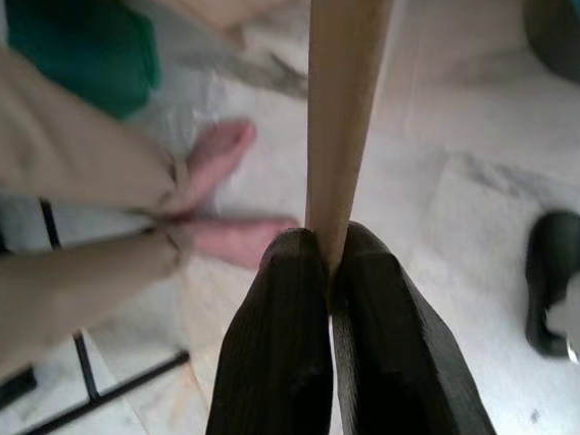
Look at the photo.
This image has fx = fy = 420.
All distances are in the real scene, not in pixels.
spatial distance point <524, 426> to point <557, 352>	4.6 inches
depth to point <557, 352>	21.7 inches
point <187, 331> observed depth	32.2 inches
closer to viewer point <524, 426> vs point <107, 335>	Point <524, 426>
